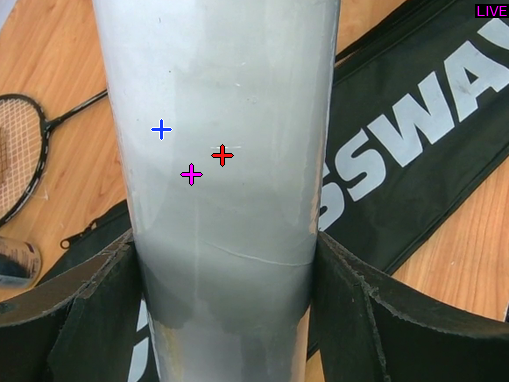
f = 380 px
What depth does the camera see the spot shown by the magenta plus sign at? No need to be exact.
approximately 4 inches

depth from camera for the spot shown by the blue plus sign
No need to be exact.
approximately 3 inches

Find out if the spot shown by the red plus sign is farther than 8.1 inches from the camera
no

